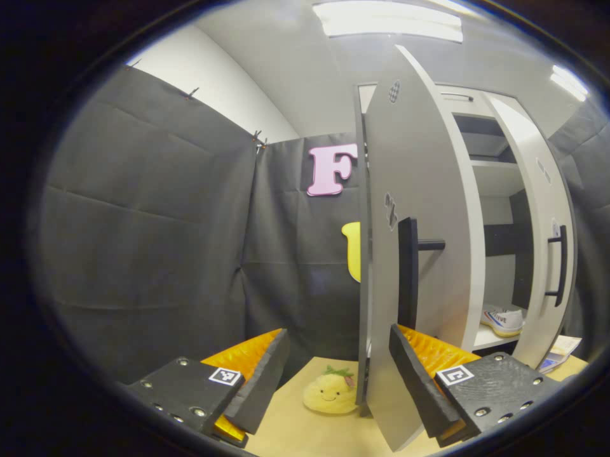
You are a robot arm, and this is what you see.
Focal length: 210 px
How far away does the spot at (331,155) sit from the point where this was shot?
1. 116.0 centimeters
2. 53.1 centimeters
1

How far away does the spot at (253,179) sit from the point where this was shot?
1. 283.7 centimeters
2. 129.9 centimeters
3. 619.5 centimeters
2

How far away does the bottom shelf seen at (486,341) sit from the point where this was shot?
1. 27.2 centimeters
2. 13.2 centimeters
1

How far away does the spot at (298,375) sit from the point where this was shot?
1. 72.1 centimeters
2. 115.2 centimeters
1

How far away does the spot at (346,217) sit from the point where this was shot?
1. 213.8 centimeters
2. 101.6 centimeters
2

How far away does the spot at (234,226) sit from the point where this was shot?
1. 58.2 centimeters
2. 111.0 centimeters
2

